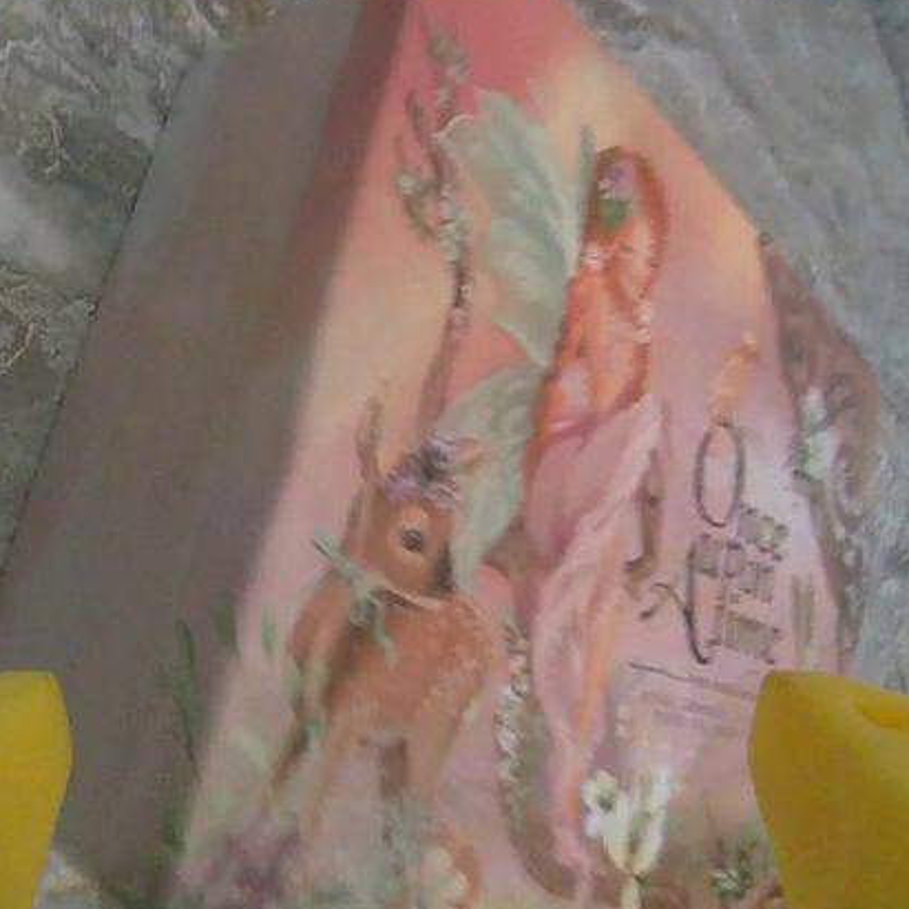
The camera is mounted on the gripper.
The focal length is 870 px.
Prompt: Which way is the pink illustrated box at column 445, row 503 from the fingertips, left or right, and how far? Report lengths in millimetres. No need to be exact.
Response: Right: 6 millimetres.

Prompt: What's the depth to the pink illustrated box? Report lengths in millimetres. No need to be exact.
Response: About 147 millimetres.

